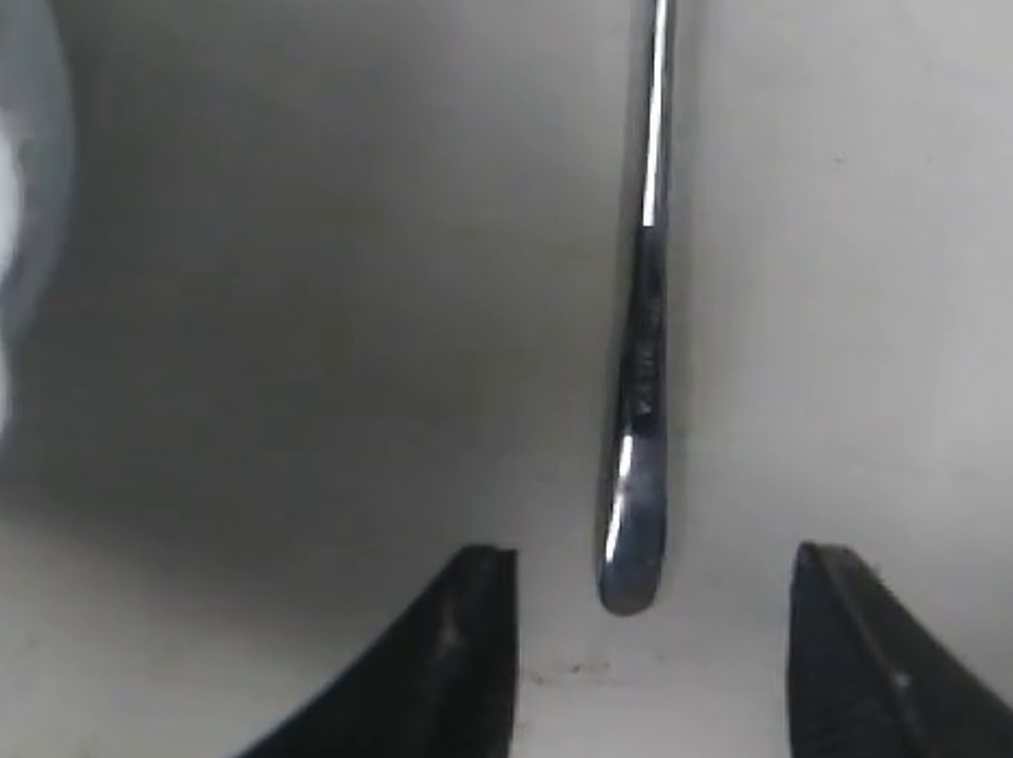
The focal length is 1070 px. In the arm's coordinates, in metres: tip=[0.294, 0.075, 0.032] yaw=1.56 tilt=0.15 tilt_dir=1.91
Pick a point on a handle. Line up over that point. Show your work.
Handle: at (644, 298)
Spot straight below the gripper: (614, 455)
Offset right in the picture ~ 0.005 m
Offset up in the picture ~ 0.025 m
Picture right, in the arm's axes = (cos(yaw), sin(yaw)) = (cos(1.56), sin(1.56)) = (0.011, 1.000)
Picture up, in the arm's axes = (-sin(yaw), cos(yaw)) = (-1.000, 0.011)
Move = offset right * picture right + offset up * picture up = 0.005 * (0.011, 1.000) + 0.025 * (-1.000, 0.011) = (-0.025, 0.005) m
New position = tip + move = (0.294, 0.075) + (-0.025, 0.005) = (0.269, 0.080) m
Distance to move = sqrt((-0.025)**2 + 0.005**2) = 0.025 m
Lined up to begin with (within 0.02 m)? 0.025 >= 0.02, so no
